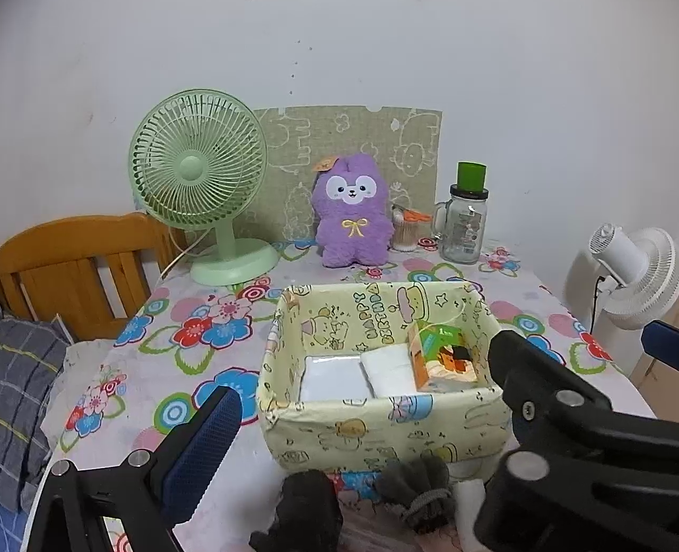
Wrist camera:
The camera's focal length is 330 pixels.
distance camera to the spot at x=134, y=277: 27.3 inches
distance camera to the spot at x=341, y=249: 22.2 inches
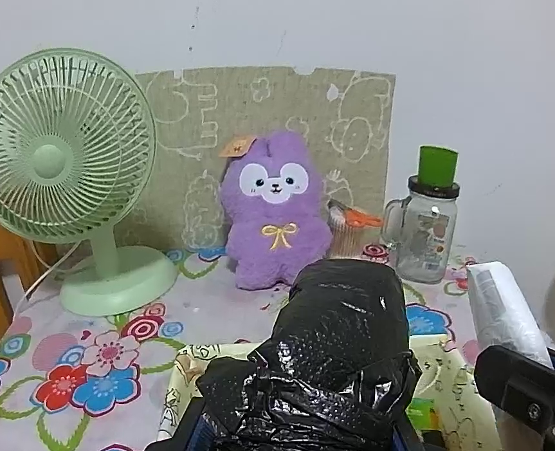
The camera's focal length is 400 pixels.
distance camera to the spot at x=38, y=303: 19.1 inches
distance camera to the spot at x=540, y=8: 20.4 inches
